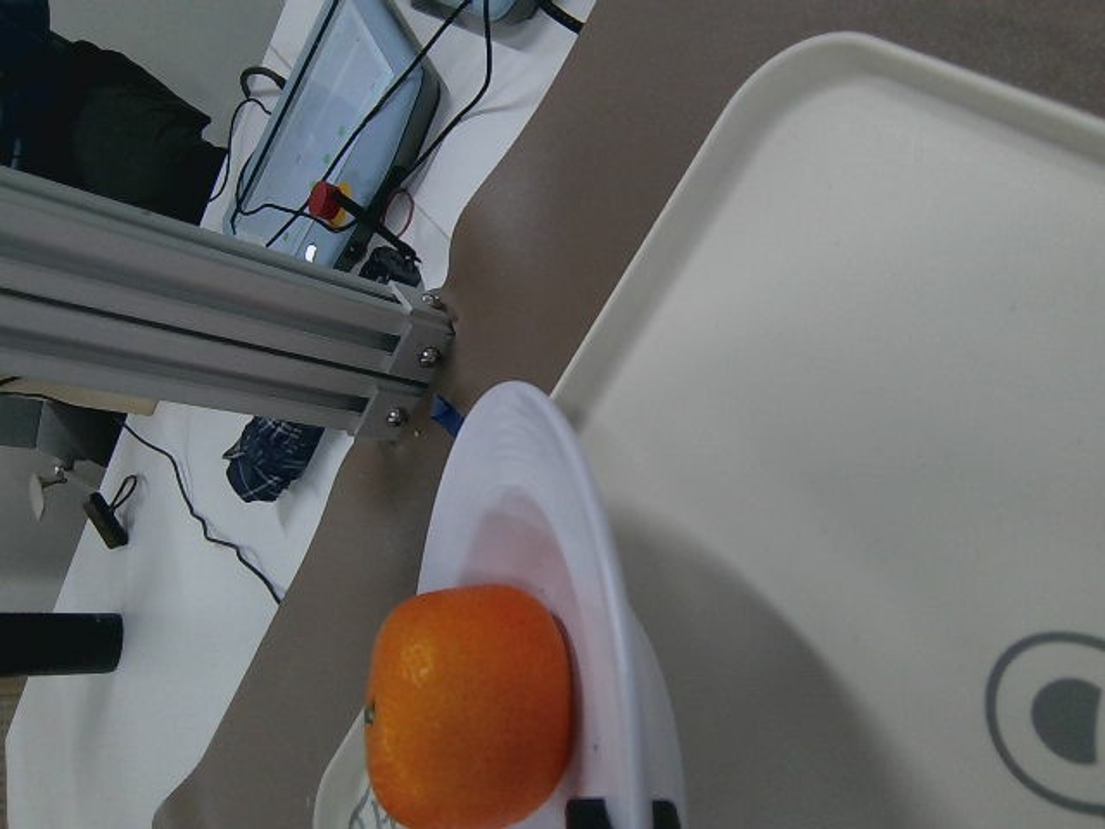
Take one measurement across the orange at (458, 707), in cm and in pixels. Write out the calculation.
Physical span ≈ 5.0 cm
Endpoints: (366, 707), (572, 707)
Span in the image = 572 - 366 = 206 px
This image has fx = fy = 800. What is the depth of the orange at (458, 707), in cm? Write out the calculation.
Distance = focal length × physical span / span in the image = 800 × 5.0 / 206 = 19.4 cm
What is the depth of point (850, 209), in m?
0.225
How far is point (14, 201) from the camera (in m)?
0.246
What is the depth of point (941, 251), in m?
0.204
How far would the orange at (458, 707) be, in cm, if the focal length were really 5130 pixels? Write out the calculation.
Distance = focal length × physical span / span in the image = 5130 × 5.0 / 206 = 124.5 cm
